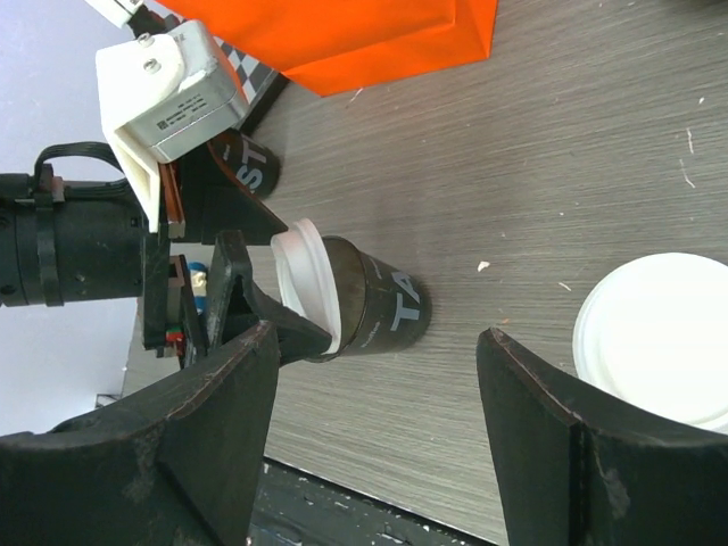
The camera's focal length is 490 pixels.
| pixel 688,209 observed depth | 28.0 centimetres |
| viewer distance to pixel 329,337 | 29.1 centimetres |
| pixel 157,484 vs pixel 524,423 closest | pixel 157,484 |
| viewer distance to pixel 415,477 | 37.4 centimetres |
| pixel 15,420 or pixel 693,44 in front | pixel 693,44 |
